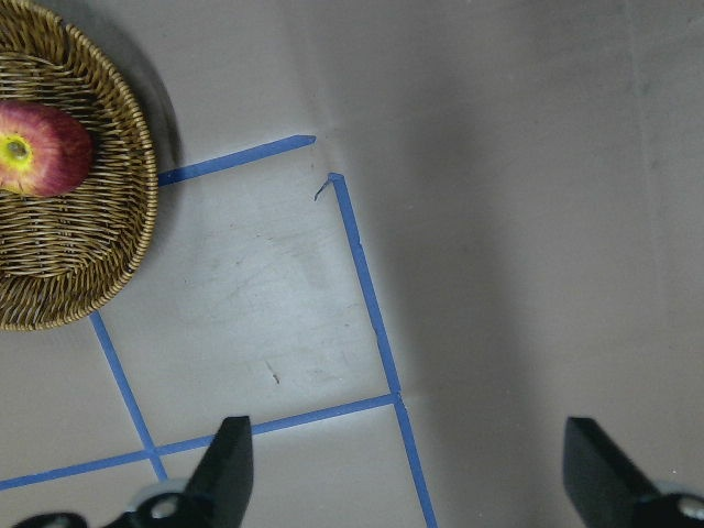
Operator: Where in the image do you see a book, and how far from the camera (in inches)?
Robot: book not visible
Operator: Give a pixel on the basket, and its distance along the optical axis in inches.
Robot: 65,253, 16.5 inches
Operator: What's the z-distance of the spot at pixel 523,270 from the camera?
Robot: 16.5 inches
